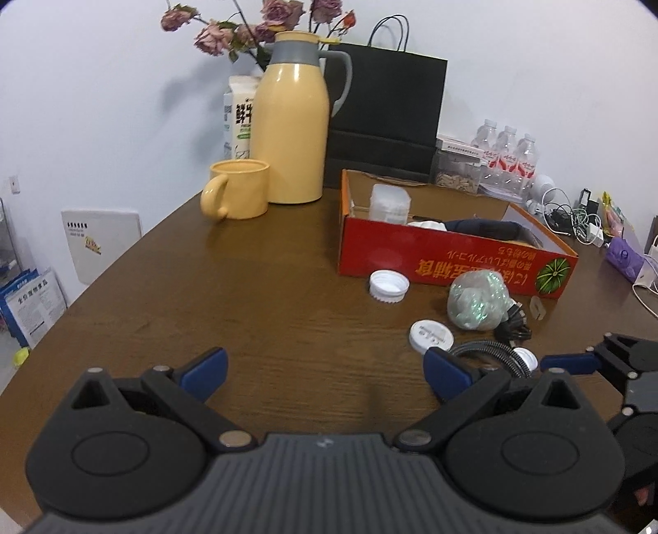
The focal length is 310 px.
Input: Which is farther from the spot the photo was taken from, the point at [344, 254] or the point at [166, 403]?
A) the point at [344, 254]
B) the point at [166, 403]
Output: A
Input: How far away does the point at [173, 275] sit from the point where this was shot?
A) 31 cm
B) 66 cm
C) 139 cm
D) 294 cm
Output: A
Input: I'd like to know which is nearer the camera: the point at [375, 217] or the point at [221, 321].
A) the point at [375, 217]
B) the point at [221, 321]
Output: B
